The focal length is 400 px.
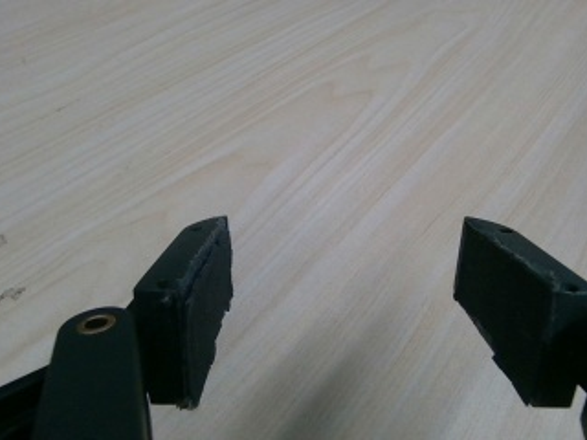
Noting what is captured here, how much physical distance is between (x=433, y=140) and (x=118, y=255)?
0.160 m

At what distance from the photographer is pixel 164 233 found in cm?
16.8

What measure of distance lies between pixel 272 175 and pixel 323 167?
0.99 inches

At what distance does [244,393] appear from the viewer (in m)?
0.133

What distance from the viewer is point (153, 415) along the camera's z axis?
0.127m

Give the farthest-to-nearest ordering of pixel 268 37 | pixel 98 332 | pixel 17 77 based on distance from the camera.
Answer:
pixel 268 37, pixel 17 77, pixel 98 332

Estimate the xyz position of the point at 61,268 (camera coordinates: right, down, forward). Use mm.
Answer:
(-90, 19, 158)

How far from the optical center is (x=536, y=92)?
23.4 centimetres

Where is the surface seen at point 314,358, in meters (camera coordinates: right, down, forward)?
(0.008, 0.049, 0.140)

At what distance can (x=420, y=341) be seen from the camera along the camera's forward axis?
144mm

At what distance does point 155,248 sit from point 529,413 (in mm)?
150

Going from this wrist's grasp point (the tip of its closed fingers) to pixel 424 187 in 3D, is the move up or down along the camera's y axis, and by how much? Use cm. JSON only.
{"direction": "up", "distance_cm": 2.3}

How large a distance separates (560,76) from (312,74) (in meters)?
0.159

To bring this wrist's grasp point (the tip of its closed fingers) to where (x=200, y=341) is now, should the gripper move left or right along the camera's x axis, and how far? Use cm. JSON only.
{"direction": "left", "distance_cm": 3.2}

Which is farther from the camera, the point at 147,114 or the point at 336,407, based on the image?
the point at 147,114

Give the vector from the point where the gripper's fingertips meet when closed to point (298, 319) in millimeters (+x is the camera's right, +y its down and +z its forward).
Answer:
(-13, 30, 35)

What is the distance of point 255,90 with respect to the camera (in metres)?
0.225

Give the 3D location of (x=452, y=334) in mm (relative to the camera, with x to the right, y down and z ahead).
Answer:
(59, 43, 145)

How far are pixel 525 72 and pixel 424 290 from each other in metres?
0.179

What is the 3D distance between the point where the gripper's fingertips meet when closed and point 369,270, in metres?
0.052

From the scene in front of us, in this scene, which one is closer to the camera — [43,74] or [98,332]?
[98,332]

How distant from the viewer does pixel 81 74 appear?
0.747 ft

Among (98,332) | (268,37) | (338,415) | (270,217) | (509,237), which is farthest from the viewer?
(268,37)

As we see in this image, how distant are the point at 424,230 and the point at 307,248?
53 millimetres

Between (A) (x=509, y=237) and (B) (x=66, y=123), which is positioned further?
(B) (x=66, y=123)

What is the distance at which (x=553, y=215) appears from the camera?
17.9 centimetres

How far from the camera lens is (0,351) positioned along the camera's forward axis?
139mm
